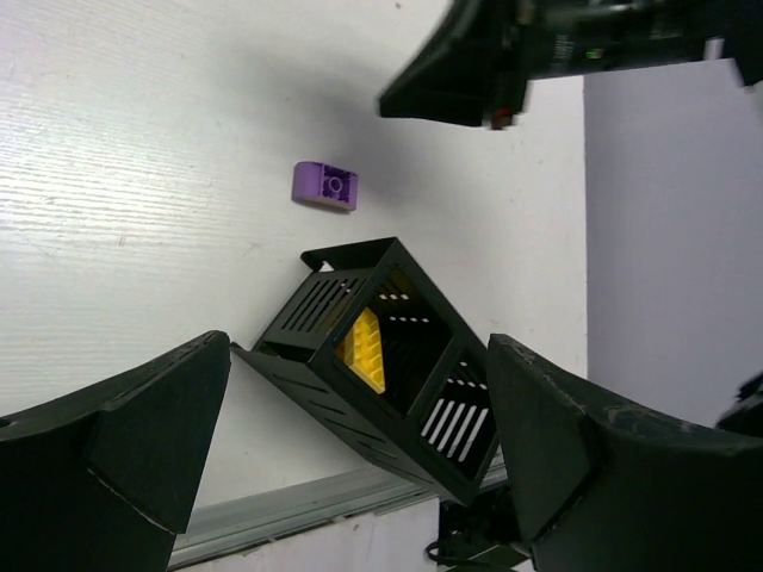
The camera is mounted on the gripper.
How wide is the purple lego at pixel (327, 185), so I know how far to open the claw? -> In reality, the purple lego at pixel (327, 185) is 4cm wide.
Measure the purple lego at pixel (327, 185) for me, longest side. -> In real life, the purple lego at pixel (327, 185) is about 6cm long.
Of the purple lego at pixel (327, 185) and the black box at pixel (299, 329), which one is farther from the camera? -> Between the black box at pixel (299, 329) and the purple lego at pixel (327, 185), the more distant from the lens is the purple lego.
